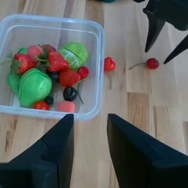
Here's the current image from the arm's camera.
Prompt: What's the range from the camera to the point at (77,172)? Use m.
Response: around 0.290 metres

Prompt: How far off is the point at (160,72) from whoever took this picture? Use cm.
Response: around 38.3 centimetres

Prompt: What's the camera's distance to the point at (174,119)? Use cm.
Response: around 34.4 centimetres

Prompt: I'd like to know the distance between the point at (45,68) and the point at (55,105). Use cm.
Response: around 6.5 centimetres

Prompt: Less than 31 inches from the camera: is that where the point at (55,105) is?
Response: yes

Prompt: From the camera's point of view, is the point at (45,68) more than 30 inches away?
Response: no

